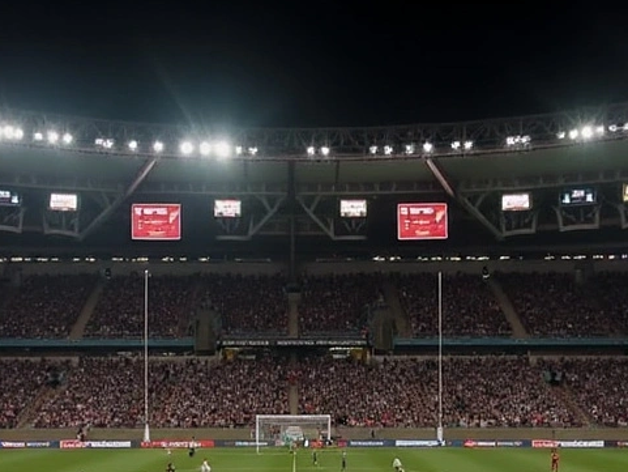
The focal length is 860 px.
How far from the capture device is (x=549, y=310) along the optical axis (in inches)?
2959

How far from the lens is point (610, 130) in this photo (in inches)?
2058

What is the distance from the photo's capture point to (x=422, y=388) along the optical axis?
6827 cm

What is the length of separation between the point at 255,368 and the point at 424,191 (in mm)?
20102

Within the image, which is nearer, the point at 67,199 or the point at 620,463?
the point at 620,463

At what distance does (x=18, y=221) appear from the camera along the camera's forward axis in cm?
6394

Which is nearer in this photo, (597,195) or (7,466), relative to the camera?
(7,466)

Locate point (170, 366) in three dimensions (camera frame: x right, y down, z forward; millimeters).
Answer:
(-12112, 10992, 71248)

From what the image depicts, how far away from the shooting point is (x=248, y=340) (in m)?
71.8

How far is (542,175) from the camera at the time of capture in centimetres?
6344

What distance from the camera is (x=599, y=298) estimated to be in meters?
76.2

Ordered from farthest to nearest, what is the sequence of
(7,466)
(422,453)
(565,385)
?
(565,385) → (422,453) → (7,466)

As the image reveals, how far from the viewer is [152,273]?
78.5 metres

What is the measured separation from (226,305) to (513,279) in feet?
85.2

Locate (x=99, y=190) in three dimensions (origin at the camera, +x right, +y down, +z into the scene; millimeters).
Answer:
(-16089, -3352, 64399)

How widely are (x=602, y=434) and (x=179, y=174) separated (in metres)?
36.2

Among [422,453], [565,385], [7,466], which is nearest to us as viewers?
[7,466]

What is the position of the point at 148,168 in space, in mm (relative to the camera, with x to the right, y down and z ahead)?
(-11611, -4644, 60230)

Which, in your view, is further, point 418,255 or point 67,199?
point 418,255

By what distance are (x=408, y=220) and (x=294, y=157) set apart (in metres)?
8.51

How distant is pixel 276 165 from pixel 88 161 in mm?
13146

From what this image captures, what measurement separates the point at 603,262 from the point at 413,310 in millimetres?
18016

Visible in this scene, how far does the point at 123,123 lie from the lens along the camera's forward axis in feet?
179
